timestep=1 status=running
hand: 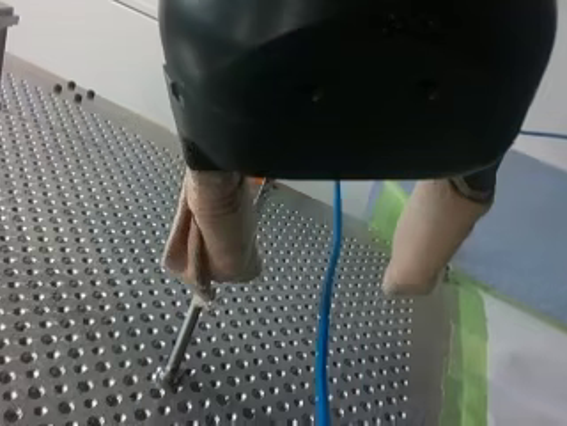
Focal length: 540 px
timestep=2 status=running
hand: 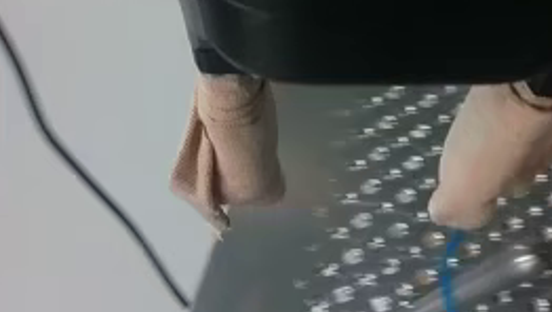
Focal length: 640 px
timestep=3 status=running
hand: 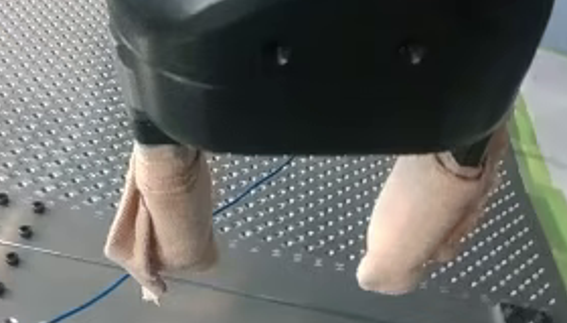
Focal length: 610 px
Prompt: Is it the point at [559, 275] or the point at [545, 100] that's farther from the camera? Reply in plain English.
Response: Given the point at [559, 275] and the point at [545, 100], the farther one from the lens is the point at [545, 100].

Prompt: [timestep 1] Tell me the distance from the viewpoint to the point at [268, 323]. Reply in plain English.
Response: The z-distance from the camera to the point at [268, 323] is 17.9 inches.

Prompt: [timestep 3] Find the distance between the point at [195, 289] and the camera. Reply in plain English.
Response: The point at [195, 289] lies at roughly 19.7 inches from the camera.

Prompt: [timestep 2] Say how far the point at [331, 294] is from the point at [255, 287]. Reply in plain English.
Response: From the point at [331, 294] to the point at [255, 287] it is 1.5 inches.

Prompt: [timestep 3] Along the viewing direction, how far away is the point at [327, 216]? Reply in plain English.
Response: The point at [327, 216] has a depth from the camera of 24.4 inches.

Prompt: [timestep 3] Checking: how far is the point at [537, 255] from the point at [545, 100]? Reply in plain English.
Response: In the real scene, the point at [537, 255] and the point at [545, 100] are separated by 15.7 inches, point to point.

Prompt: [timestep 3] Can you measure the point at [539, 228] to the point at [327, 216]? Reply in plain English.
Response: In the real scene, the point at [539, 228] and the point at [327, 216] are separated by 10.1 inches, point to point.

